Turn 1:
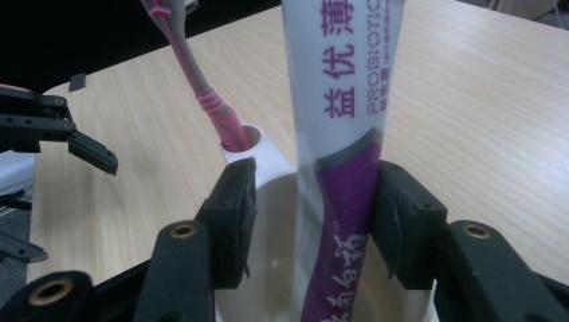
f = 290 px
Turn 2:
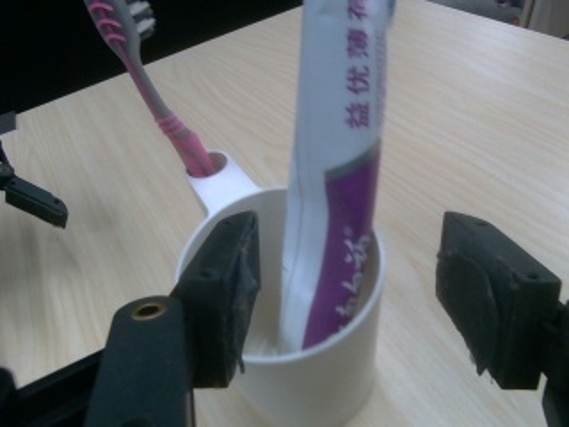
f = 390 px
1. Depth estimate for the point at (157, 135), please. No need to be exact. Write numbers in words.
Fifteen inches
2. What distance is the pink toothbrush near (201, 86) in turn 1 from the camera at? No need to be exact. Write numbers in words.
Four inches
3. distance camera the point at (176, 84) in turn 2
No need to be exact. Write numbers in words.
Eighteen inches
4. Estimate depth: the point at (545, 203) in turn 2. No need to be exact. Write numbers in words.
Ten inches
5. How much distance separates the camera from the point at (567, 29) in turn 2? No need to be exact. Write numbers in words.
Sixty-four inches
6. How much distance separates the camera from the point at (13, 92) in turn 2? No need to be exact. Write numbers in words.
Twenty-two inches
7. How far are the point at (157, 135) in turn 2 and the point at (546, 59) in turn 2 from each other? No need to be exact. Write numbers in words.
Sixteen inches
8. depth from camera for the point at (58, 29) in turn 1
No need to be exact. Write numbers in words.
Nineteen inches
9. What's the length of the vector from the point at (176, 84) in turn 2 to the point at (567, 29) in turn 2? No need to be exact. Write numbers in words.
Seventy-six inches
